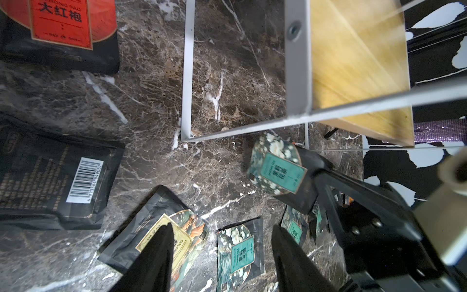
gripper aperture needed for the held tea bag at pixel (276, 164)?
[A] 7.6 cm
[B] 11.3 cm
[A]
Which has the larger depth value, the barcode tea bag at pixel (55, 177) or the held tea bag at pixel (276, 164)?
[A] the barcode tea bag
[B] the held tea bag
[B]
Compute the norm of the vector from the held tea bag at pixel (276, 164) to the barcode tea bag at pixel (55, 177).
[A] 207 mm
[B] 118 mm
[A]
